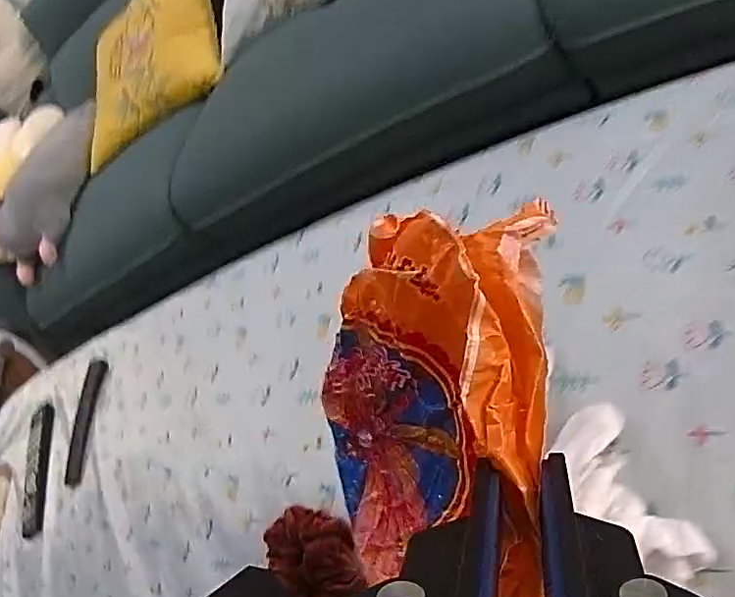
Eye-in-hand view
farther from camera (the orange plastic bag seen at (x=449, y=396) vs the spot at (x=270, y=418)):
the spot at (x=270, y=418)
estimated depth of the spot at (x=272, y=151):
92 cm
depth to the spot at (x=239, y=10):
108 cm
